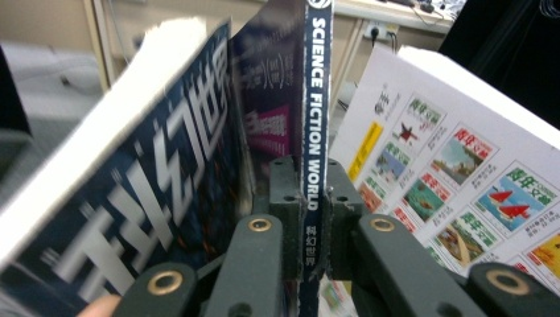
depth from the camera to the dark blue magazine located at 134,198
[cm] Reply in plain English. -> The camera is 7.7 cm from the dark blue magazine located at 134,198.
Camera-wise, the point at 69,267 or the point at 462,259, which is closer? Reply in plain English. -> The point at 69,267 is closest.
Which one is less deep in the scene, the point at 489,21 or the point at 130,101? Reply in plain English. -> the point at 130,101
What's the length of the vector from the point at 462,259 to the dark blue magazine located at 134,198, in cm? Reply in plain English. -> Somewhere around 18.1 cm.
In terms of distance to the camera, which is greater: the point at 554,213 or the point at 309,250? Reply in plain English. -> The point at 554,213 is the more distant one.
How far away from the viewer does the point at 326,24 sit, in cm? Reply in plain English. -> Approximately 7.5 cm.
